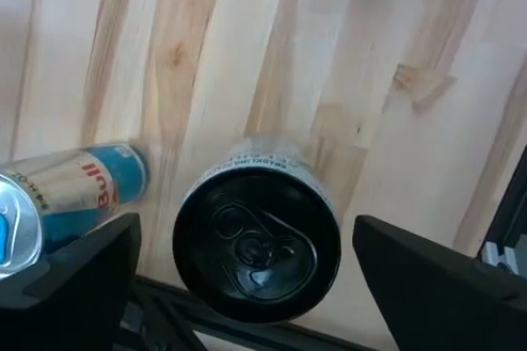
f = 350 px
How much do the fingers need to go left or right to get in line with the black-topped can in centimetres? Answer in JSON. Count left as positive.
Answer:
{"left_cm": -0.3}
